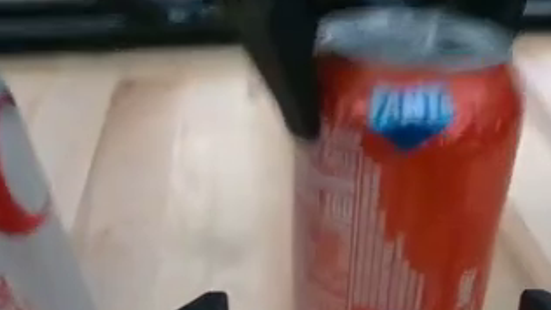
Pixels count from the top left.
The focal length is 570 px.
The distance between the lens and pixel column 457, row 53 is 5.6 inches.
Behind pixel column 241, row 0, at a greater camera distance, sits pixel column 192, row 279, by 5.0 inches.
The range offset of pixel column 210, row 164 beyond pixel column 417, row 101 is 7.8 inches.
